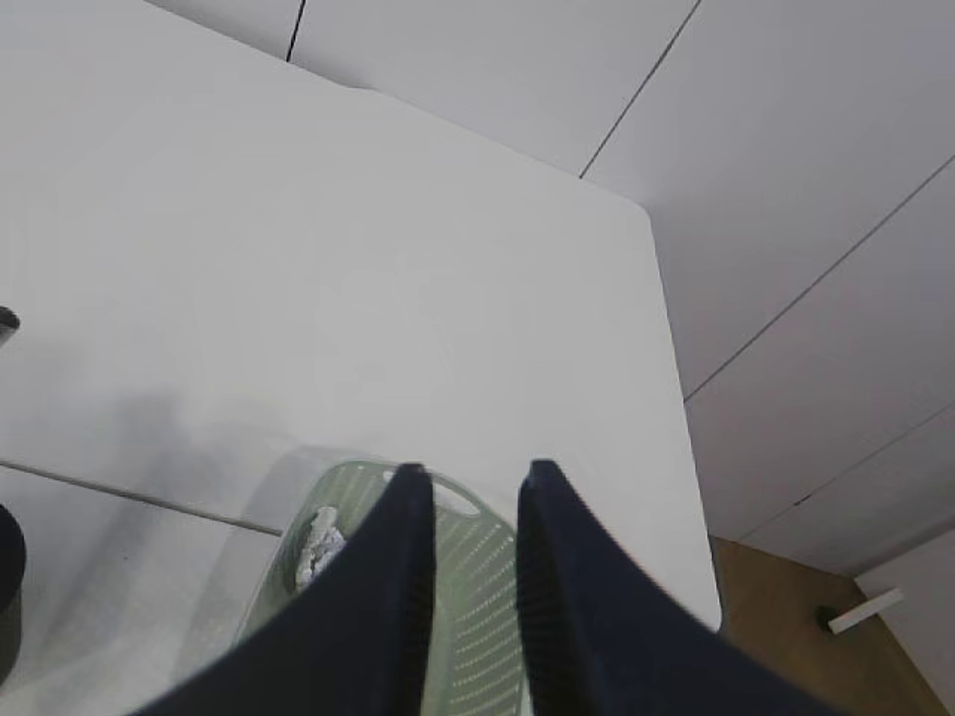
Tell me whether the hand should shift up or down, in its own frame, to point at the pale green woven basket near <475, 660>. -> Move the gripper down.
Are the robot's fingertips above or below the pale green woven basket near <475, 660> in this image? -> The robot's fingertips appear above the pale green woven basket near <475, 660> in the image.
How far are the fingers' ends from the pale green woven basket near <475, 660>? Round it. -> It measures 39 cm.
